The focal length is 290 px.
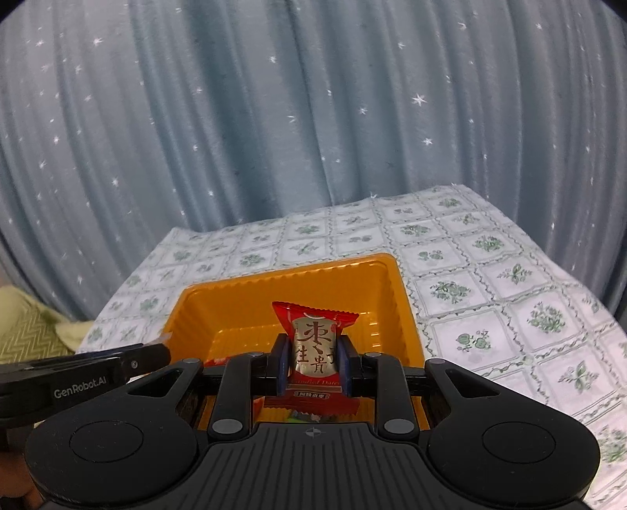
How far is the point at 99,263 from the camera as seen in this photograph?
812 millimetres

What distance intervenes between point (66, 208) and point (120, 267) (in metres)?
0.306

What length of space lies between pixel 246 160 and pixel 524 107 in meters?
0.777

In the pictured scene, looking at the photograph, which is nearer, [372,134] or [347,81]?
[347,81]

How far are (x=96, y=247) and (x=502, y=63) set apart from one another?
130.2cm

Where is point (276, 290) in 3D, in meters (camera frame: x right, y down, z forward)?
(-0.043, 0.023, 0.350)

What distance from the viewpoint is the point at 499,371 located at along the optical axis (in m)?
0.238

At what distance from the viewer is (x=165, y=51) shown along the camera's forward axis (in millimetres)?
490

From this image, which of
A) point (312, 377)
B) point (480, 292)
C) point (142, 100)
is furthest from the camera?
point (142, 100)

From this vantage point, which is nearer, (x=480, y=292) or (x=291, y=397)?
(x=291, y=397)

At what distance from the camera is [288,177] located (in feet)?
2.148

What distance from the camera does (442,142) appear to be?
0.592 metres

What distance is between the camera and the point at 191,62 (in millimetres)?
517

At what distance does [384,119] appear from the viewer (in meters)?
0.614

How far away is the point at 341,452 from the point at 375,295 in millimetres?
295

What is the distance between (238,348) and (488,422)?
0.334 metres

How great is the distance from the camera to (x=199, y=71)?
538 millimetres

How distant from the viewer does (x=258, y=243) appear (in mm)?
595

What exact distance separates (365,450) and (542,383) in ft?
0.905

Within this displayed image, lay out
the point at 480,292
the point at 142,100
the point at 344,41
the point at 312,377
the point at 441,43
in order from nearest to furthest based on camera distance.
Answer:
the point at 312,377
the point at 480,292
the point at 441,43
the point at 344,41
the point at 142,100

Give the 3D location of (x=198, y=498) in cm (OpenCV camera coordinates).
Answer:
(-1.9, 3.8, 3.5)

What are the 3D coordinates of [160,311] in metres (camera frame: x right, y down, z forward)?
(-0.266, 0.070, 0.459)

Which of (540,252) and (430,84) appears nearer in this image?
(540,252)
